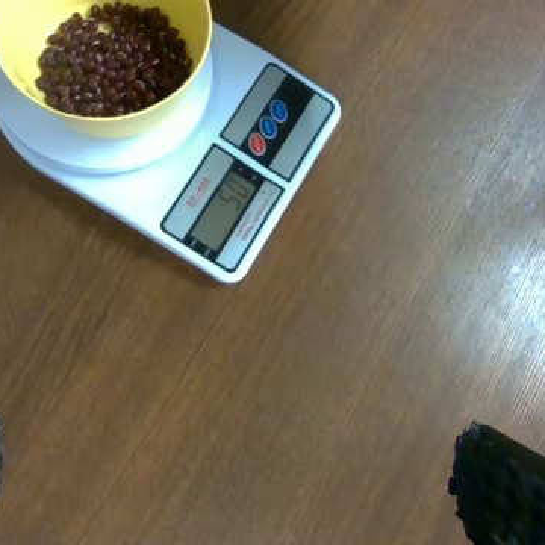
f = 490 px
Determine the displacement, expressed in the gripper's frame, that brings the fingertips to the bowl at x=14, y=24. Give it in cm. Left: 12 cm; up: 8 cm; forward: 24 cm
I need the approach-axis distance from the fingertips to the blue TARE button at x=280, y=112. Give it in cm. 28 cm
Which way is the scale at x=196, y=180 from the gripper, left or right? Left
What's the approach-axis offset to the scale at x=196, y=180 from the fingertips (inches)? 9 in
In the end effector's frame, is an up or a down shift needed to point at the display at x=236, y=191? Down
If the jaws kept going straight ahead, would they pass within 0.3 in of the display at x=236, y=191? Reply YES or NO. NO
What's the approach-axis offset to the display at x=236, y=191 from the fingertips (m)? 0.24 m
